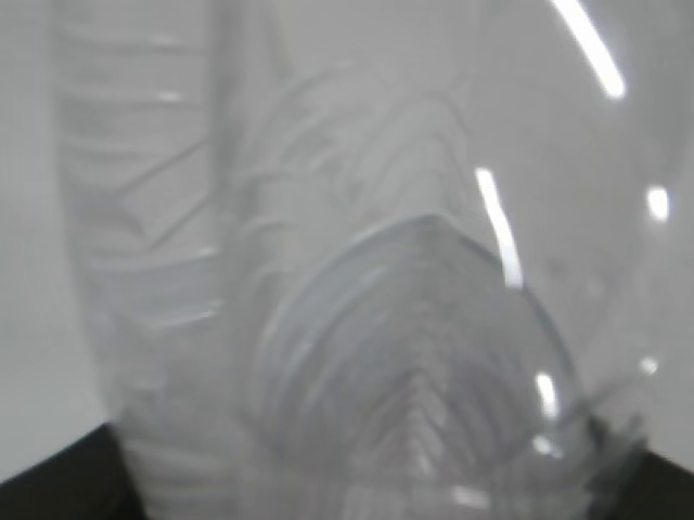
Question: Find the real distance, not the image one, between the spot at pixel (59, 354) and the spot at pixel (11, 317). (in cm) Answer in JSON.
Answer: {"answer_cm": 5.3}

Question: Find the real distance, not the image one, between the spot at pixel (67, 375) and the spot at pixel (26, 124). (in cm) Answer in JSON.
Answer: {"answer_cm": 18.8}

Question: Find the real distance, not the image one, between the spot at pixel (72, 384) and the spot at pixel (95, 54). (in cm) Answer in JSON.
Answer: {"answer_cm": 24.5}

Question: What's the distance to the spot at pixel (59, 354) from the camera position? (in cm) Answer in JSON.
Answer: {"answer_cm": 39.3}

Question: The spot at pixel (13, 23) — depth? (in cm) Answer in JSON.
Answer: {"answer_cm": 31.8}

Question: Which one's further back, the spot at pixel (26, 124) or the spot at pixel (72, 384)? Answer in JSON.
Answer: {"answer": "spot at pixel (72, 384)"}

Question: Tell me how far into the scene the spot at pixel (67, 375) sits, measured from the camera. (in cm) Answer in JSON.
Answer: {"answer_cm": 40.4}

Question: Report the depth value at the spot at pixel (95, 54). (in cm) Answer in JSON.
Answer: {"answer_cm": 37.4}

